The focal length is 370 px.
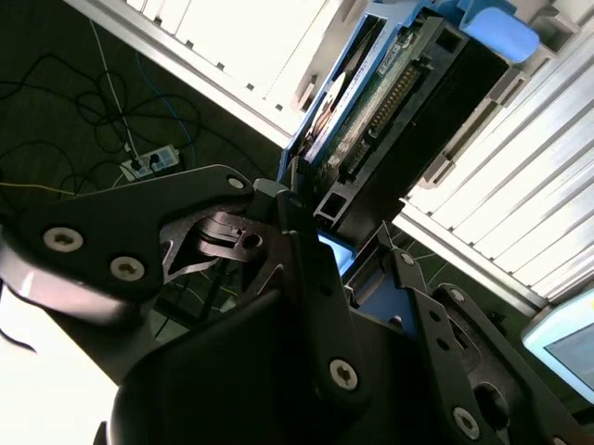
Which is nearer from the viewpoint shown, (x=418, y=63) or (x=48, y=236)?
(x=48, y=236)

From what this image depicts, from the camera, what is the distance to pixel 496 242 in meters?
0.50

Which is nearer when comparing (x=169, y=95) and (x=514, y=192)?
(x=514, y=192)

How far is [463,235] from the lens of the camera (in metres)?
0.50

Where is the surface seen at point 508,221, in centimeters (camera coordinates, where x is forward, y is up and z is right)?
(48.2, -0.1, 28.1)

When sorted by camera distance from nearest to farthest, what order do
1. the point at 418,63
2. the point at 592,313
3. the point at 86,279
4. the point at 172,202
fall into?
the point at 86,279
the point at 172,202
the point at 418,63
the point at 592,313

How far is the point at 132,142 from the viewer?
135.9cm

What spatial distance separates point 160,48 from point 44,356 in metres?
0.42

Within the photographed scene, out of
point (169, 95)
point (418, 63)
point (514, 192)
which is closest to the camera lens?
point (418, 63)

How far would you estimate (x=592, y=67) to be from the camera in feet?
1.25

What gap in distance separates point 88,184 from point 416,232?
1378mm

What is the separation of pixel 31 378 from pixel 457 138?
446mm

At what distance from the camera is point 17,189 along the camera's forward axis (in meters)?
1.48

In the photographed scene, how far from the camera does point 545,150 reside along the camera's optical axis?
43.1 centimetres

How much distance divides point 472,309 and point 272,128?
368 millimetres

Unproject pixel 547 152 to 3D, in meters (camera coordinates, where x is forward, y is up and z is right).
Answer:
(0.432, 0.081, 0.299)

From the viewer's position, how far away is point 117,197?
83 mm

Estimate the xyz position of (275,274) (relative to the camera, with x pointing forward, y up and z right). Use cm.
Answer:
(9.7, -1.4, -0.5)

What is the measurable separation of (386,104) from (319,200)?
41 millimetres

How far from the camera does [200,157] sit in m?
1.37

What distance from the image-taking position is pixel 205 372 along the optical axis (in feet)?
0.20

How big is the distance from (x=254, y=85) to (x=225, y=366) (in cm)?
40.3

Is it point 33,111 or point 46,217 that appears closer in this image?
point 46,217
